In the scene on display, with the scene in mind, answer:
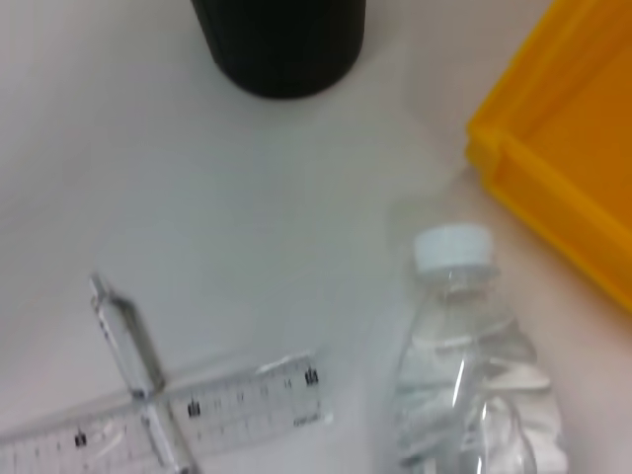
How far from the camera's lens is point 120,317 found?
0.846 ft

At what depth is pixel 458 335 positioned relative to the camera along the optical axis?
23.8 centimetres

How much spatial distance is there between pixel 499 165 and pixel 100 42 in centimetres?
20.8

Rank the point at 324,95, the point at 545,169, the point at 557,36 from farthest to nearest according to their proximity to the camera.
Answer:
1. the point at 324,95
2. the point at 545,169
3. the point at 557,36

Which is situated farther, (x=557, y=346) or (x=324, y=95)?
(x=324, y=95)

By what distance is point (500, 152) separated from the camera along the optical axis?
0.725 ft

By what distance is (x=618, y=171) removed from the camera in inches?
10.72

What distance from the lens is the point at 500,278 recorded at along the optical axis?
0.264 metres

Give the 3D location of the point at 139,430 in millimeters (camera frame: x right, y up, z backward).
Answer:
(-75, -78, -246)

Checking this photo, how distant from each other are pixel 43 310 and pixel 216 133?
0.367 ft

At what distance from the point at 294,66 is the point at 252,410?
0.489 ft

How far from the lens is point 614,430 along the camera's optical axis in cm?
24.5

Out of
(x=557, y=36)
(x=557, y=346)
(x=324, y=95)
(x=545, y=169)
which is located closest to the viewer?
(x=557, y=36)

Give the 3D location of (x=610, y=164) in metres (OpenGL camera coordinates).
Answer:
(0.130, 0.033, -0.273)

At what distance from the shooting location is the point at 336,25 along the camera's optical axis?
0.823 feet

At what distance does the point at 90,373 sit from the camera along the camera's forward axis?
25.9 cm

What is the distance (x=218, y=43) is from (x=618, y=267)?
0.189 meters

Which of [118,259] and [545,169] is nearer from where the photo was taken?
[545,169]

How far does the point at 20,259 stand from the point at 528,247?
23.0cm

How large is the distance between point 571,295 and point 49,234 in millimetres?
235

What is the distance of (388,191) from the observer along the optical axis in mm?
277

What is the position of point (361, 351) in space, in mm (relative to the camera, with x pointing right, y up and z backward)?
(17, -49, -257)

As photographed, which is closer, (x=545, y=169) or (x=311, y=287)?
(x=545, y=169)
